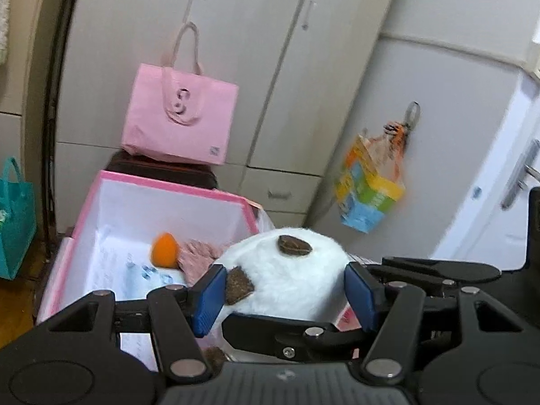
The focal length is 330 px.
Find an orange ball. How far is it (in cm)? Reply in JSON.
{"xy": [165, 249], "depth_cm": 41.1}
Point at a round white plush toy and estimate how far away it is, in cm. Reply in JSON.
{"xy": [285, 271], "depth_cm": 14.5}
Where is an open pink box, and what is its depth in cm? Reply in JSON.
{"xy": [164, 190], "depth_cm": 42.2}
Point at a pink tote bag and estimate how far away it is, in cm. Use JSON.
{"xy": [180, 123], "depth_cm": 94.0}
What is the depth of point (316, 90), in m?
1.20
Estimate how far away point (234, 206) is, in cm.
46.2
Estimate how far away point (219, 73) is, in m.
1.03
